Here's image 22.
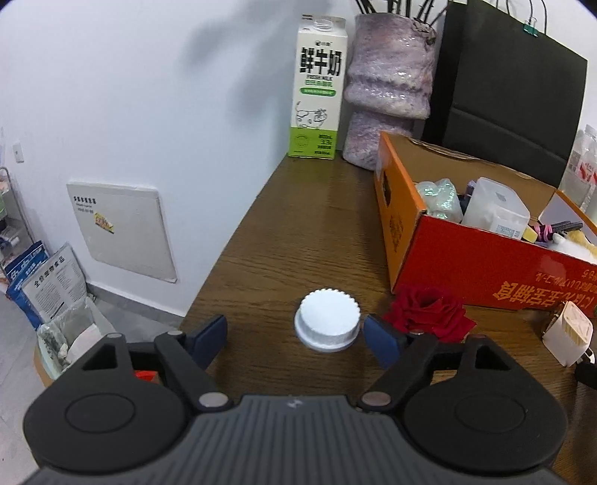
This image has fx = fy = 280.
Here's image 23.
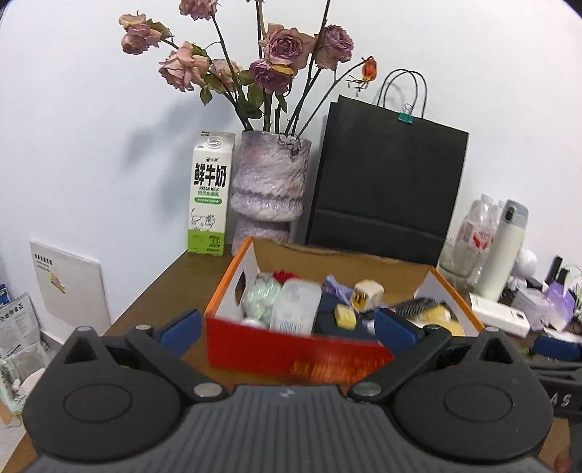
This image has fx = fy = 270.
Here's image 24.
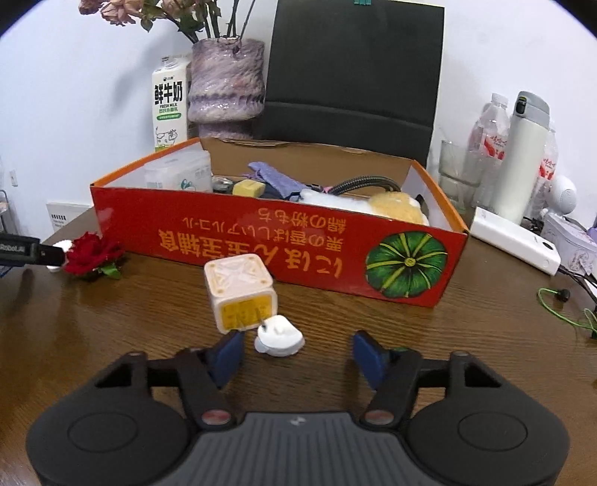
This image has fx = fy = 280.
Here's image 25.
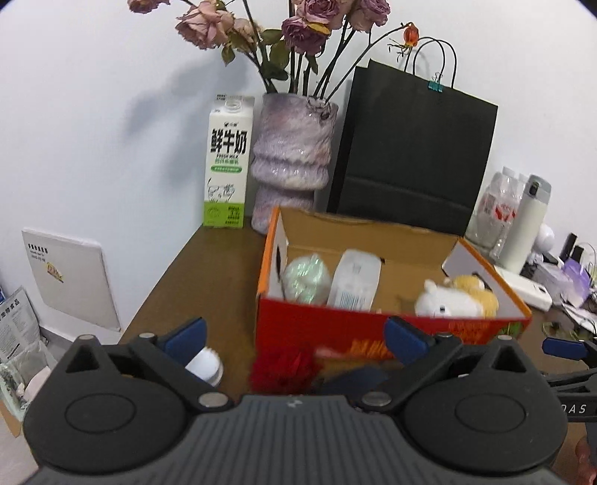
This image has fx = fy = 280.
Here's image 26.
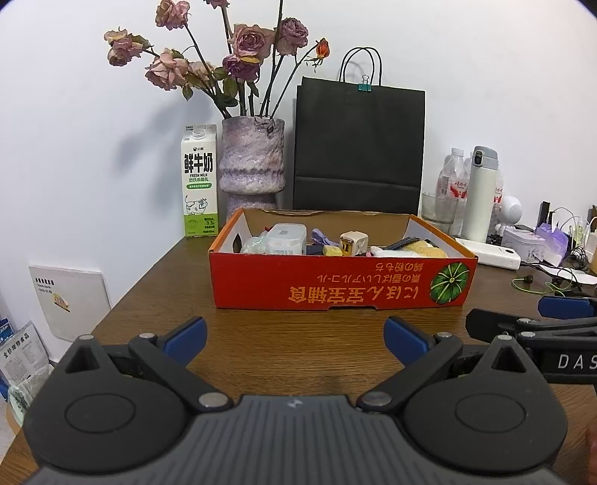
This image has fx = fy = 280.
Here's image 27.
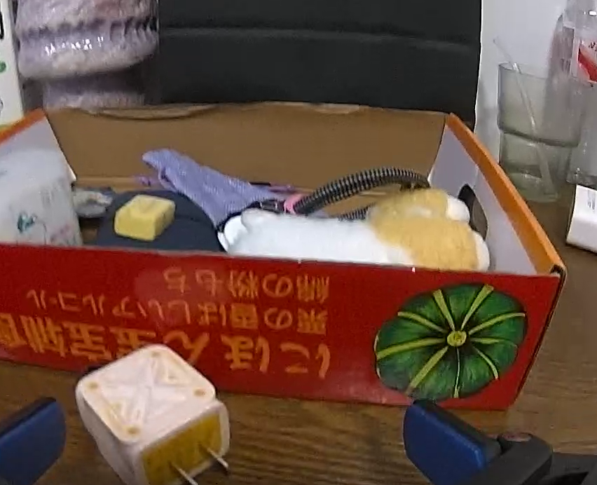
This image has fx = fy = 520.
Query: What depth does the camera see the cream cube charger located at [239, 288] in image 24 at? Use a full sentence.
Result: The range from the camera to the cream cube charger located at [239, 288] in image 24 is 165 mm.
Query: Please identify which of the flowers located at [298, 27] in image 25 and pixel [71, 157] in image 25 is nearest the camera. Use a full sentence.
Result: From the camera's viewpoint, the closer of the flowers located at [298, 27] in image 25 and pixel [71, 157] in image 25 is the flowers located at [298, 27] in image 25.
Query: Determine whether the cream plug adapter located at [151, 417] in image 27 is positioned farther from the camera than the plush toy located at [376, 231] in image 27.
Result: no
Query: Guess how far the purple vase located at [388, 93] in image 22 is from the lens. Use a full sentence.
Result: Along the camera's viewing axis, the purple vase located at [388, 93] in image 22 is 317 mm out.
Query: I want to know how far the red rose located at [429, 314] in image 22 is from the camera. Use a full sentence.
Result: Measured from the camera, the red rose located at [429, 314] in image 22 is 148 mm away.
